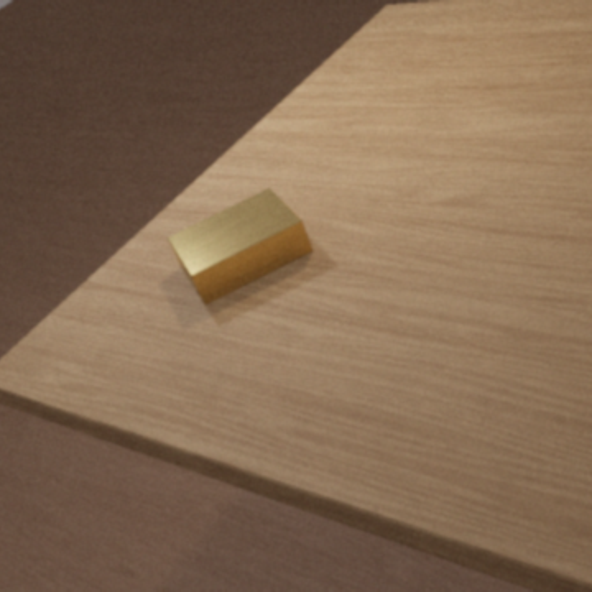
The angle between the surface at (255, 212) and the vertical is 90 degrees.
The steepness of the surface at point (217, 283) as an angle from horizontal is 90 degrees.
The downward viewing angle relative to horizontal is 34 degrees.
